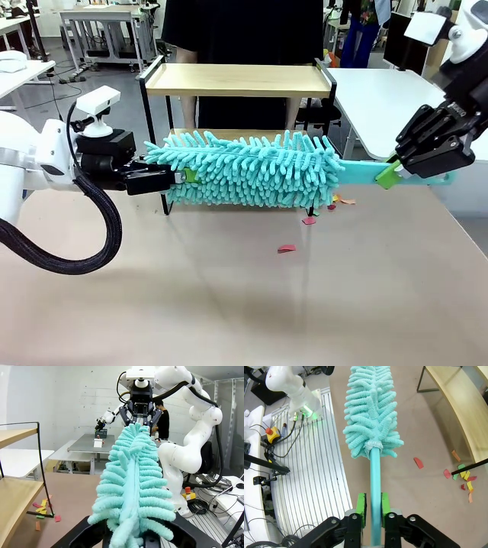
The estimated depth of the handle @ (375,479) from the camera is 13.9 centimeters.
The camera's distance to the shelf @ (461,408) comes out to 34.6 centimeters.
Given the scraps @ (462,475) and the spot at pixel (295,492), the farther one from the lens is the spot at pixel (295,492).
